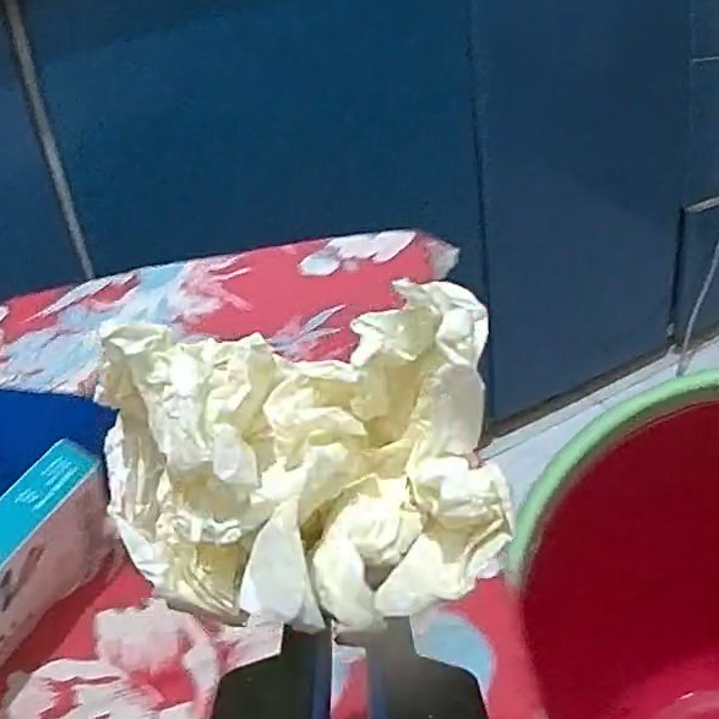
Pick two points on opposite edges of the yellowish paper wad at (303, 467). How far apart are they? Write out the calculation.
Real size ≈ 5.5 cm
Edge pixels: (110, 499), (480, 438)
Apparent size = sqrt((480 - 110)^2 + (499 - 438)^2) = 375 px
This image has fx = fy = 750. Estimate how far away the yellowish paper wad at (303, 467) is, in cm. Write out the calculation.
Distance = focal length * real size / apparent size = 750 * 5.5 / 375 = 11.0 cm
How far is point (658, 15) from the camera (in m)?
0.852
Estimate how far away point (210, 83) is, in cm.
67.4
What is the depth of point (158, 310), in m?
0.439
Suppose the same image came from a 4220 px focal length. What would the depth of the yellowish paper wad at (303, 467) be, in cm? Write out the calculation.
Distance = focal length * real size / apparent size = 4220 * 5.5 / 375 = 61.9 cm
